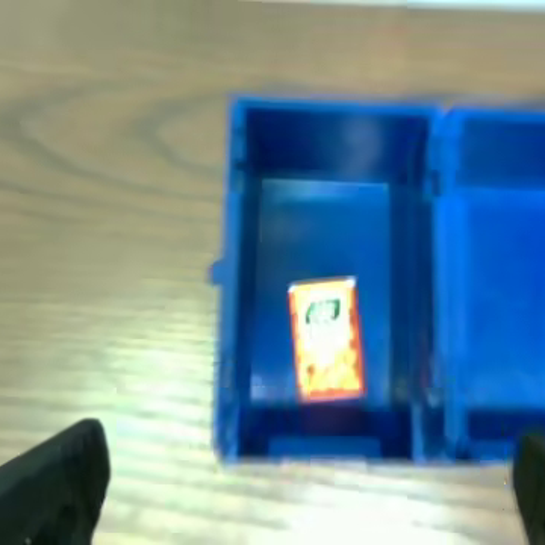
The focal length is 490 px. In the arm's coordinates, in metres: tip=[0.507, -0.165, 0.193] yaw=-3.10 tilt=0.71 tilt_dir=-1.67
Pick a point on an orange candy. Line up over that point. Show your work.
Orange candy: at (326, 339)
Where the gripper would land: (278, 413)
Error right in the picture ≈ 0.024 m
Error up in the picture ≈ 0.040 m
Picture right, in the arm's axes = (cos(yaw), sin(yaw)) = (cos(-3.10), sin(-3.10)) = (-0.999, -0.042)
Picture up, in the arm's axes = (-sin(yaw), cos(yaw)) = (0.042, -0.999)
Move = error right × picture right + error up × picture up = 0.024 × (-0.999, -0.042) + 0.040 × (0.042, -0.999) = (-0.022, -0.041) m
New position = tip + move = (0.507, -0.165) + (-0.022, -0.041) = (0.485, -0.206) m
Length of the move = √((-0.022)² + (-0.041)²) = 0.047 m
Already lined up (within 0.02 m)? 0.047 ≥ 0.02, so no
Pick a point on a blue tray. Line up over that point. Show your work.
Blue tray: at (435, 152)
Where the gripper would land: (278, 413)
Error right in the picture ≈ 0.065 m
Error up in the picture ≈ 0.121 m
Picture right, in the arm's axes = (cos(yaw), sin(yaw)) = (cos(-3.10), sin(-3.10)) = (-0.999, -0.042)
Picture up, in the arm's axes = (-sin(yaw), cos(yaw)) = (0.042, -0.999)
Move = error right × picture right + error up × picture up = 0.065 × (-0.999, -0.042) + 0.121 × (0.042, -0.999) = (-0.060, -0.124) m
New position = tip + move = (0.507, -0.165) + (-0.060, -0.124) = (0.447, -0.289) m
Length of the move = √((-0.060)² + (-0.124)²) = 0.138 m
Already lined up (within 0.02 m)? 0.138 ≥ 0.02, so no
